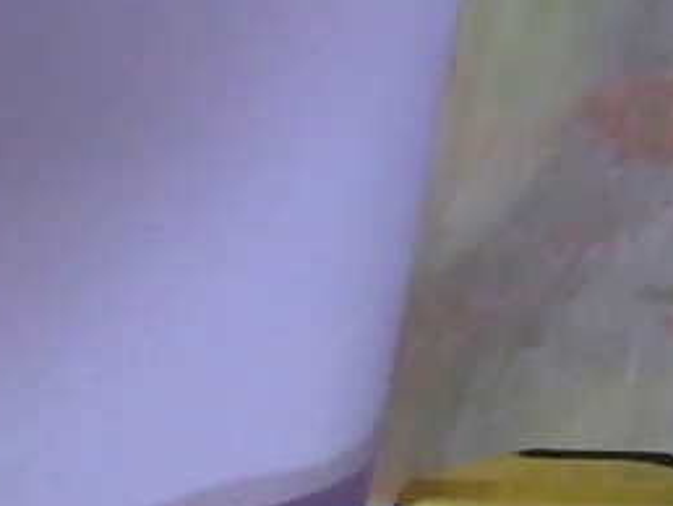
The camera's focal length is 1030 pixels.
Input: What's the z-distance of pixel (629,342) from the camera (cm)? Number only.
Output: 36.3
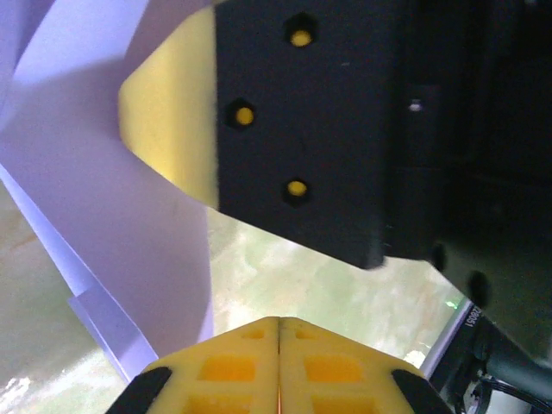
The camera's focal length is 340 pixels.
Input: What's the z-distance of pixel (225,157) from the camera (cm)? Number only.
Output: 6.4
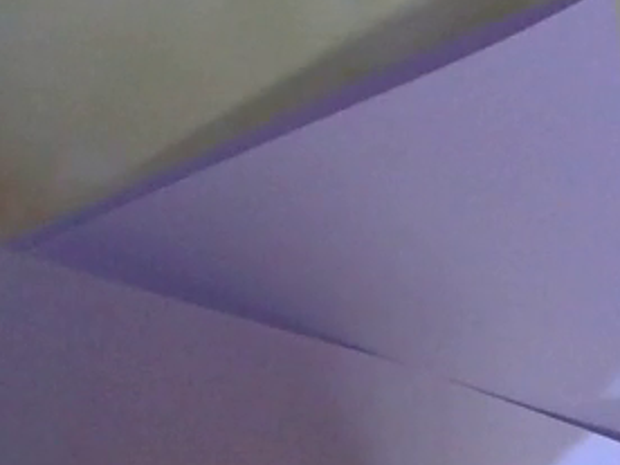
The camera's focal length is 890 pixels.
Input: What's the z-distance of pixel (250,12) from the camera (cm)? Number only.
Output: 7.8
